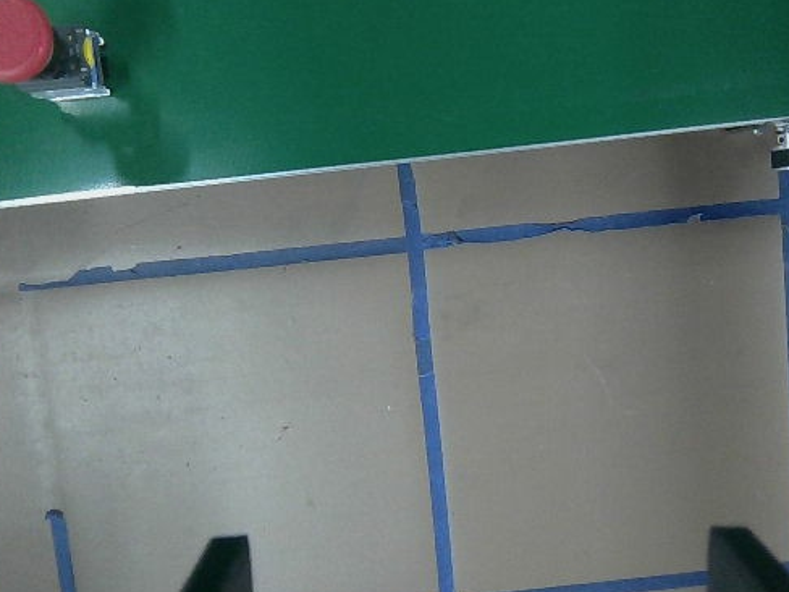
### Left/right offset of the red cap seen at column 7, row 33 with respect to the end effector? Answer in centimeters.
left by 19.4

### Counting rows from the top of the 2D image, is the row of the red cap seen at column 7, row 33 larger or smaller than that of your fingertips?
smaller

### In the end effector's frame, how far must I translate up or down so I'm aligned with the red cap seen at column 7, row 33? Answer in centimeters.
up by 14.5

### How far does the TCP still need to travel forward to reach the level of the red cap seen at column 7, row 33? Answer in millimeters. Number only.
187

